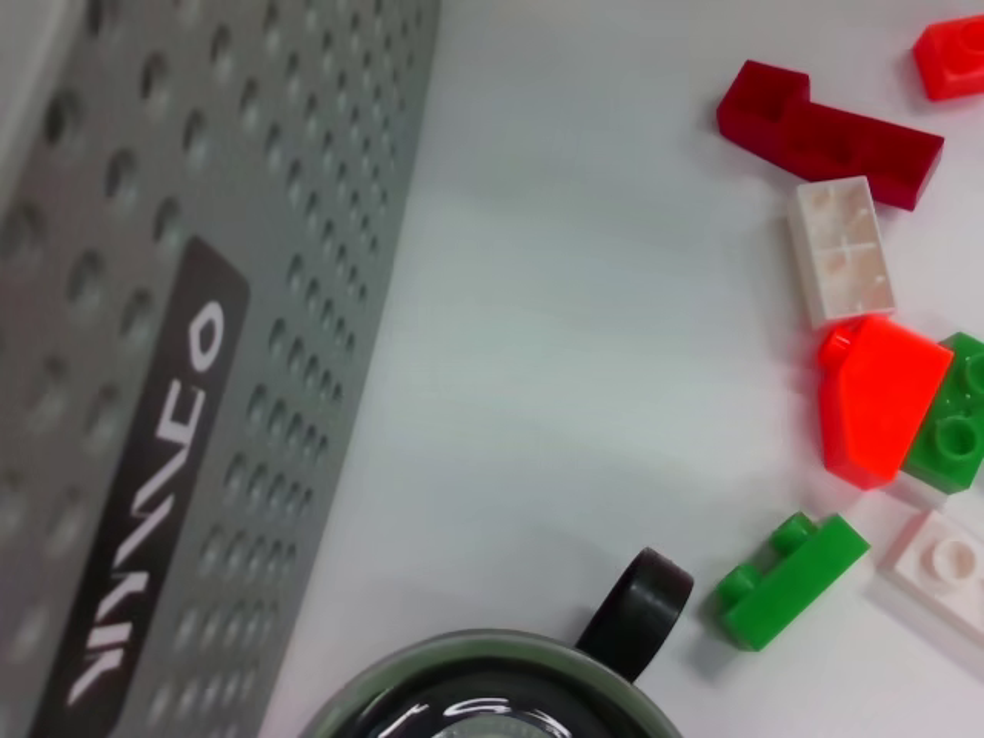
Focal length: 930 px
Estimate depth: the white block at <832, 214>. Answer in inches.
That's 8.2 inches.
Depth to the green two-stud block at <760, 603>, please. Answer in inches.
I'd say 7.4 inches.
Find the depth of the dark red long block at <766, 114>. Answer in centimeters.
Its depth is about 21.7 centimeters.
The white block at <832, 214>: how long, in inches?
close to 1.2 inches
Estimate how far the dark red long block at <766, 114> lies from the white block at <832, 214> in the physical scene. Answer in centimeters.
Somewhere around 2.8 centimeters.
